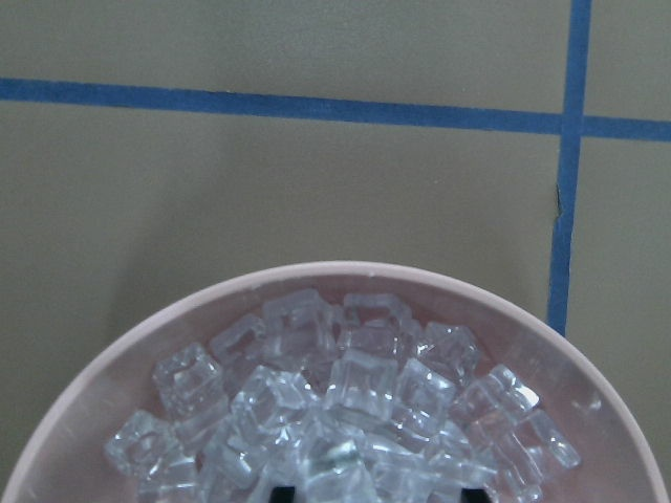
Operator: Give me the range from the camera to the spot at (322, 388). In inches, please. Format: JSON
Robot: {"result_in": 7.2}
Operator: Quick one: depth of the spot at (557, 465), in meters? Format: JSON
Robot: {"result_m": 0.182}
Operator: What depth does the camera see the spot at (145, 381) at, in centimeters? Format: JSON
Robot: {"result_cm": 17.7}
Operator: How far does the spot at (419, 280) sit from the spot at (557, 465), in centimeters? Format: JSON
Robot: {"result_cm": 10.5}
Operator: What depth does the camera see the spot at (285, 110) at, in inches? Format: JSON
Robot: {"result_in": 8.9}
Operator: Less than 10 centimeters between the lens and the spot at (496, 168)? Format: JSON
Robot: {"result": false}
